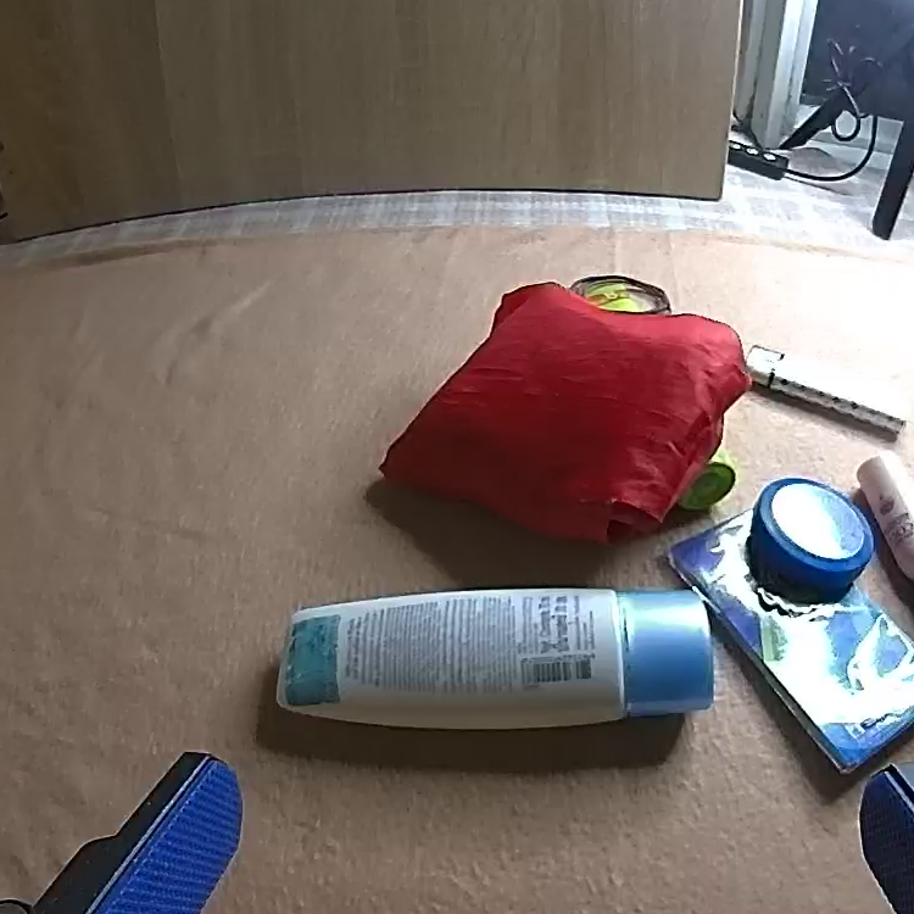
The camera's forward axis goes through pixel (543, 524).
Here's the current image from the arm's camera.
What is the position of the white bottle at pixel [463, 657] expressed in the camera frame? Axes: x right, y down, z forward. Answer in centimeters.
(-2.9, 3.7, 23.3)
